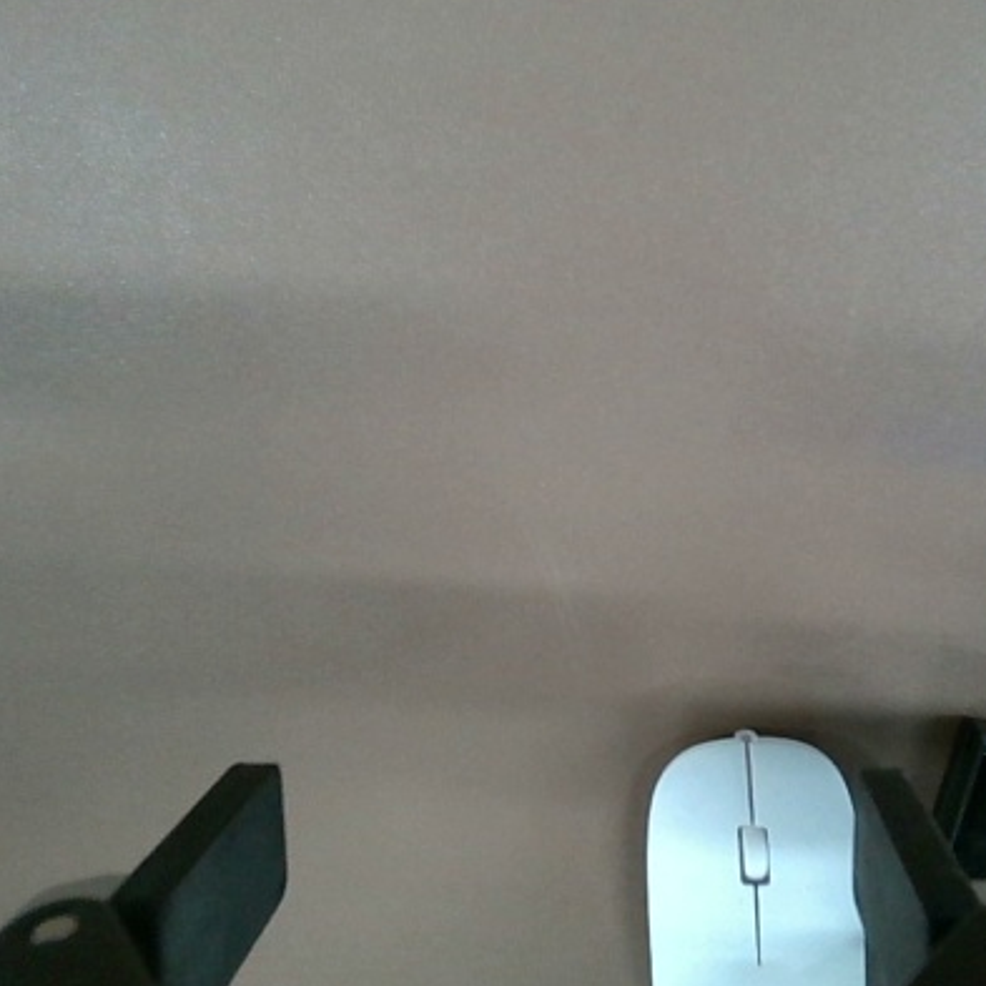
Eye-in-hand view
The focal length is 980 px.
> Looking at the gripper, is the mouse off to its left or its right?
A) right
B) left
A
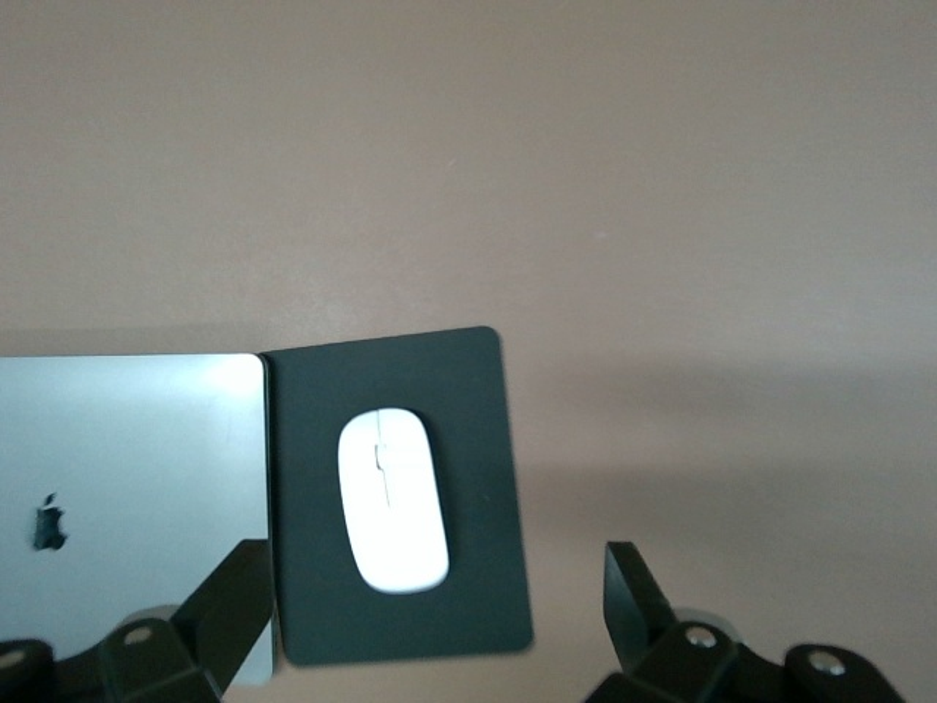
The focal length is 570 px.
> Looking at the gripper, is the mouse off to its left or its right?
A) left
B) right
A
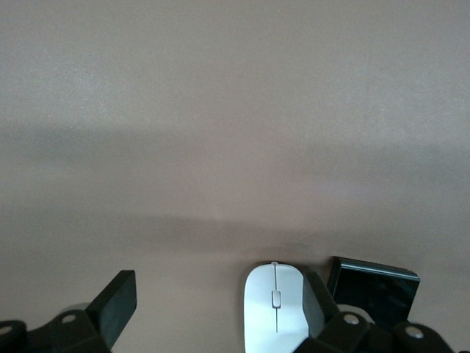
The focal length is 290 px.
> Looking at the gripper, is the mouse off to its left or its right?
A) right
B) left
A
